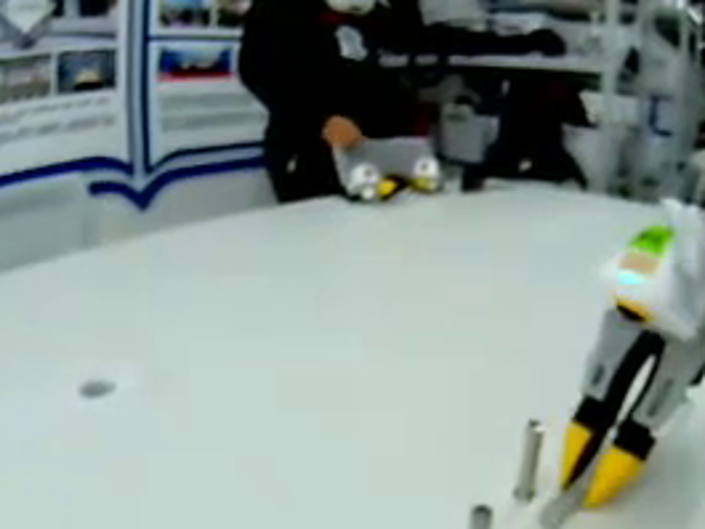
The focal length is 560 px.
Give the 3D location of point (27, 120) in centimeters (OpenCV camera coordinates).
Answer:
(-124.0, -57.9, 185.3)

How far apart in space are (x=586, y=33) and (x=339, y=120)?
1409 millimetres

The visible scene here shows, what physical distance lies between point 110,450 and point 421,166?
1.37m

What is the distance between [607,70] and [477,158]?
2.765 feet

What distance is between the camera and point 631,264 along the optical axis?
30.2cm

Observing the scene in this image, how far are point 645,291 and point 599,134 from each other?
81.28 inches

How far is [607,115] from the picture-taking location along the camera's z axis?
6.738 feet

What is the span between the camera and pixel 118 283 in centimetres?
82.2

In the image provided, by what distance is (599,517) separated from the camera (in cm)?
32.0

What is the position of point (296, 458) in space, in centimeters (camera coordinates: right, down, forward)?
(-4.4, 14.3, 40.2)

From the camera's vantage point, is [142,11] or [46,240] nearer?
[46,240]

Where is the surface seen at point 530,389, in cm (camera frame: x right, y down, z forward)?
(16.5, 11.5, 49.5)

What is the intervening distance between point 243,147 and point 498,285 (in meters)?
2.08

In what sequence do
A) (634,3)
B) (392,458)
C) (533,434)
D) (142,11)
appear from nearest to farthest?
(533,434) < (392,458) < (142,11) < (634,3)

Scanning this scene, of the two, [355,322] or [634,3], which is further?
[634,3]

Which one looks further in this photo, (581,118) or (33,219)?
(581,118)

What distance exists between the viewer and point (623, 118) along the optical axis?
2230mm

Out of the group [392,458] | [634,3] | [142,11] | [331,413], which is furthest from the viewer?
[634,3]

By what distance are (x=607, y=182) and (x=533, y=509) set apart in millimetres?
2105

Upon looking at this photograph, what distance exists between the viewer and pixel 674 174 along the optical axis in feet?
10.03

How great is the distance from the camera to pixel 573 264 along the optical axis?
2.949 ft

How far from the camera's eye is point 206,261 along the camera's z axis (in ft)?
3.00

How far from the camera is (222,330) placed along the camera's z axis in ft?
2.10
